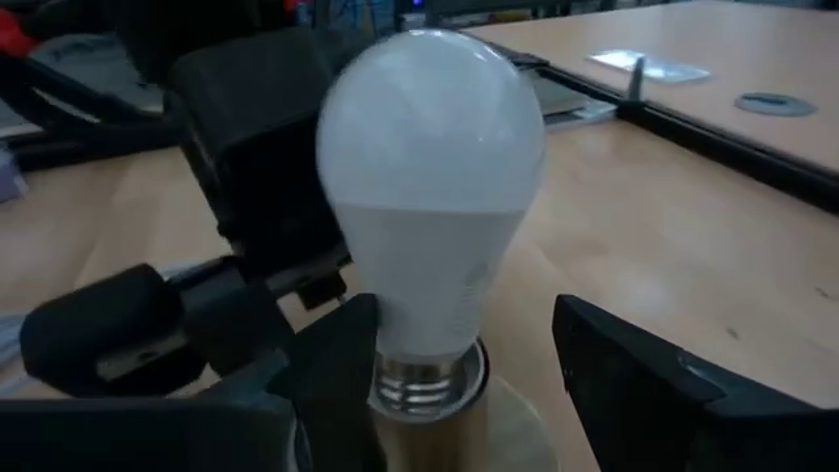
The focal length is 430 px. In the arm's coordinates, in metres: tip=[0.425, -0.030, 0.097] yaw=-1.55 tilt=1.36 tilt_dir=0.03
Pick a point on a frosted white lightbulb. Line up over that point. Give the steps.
Frosted white lightbulb: at (433, 129)
Going straight down, the gripper lands at: (464, 312)
Gap right in the image ≈ -0.006 m
Gap up in the image ≈ -0.006 m, after correcting for the viewing angle (in raw pixels, the point is above the landing spot)
Image right, in the arm's axes = (cos(yaw), sin(yaw)) = (cos(-1.55), sin(-1.55)) = (0.021, -1.000)
Image up, in the arm's axes = (-sin(yaw), cos(yaw)) = (1.000, 0.021)
Move = gap right × image right + gap up × image up = -0.006 × (0.021, -1.000) + (-0.006) × (1.000, 0.021) = (-0.006, 0.006) m
Target = tip + move = (0.425, -0.030) + (-0.006, 0.006) = (0.419, -0.024) m
Length of the move = √((-0.006)² + 0.006²) = 0.008 m
Lined up before moving (within 0.02 m)? 0.008 < 0.02, so yes
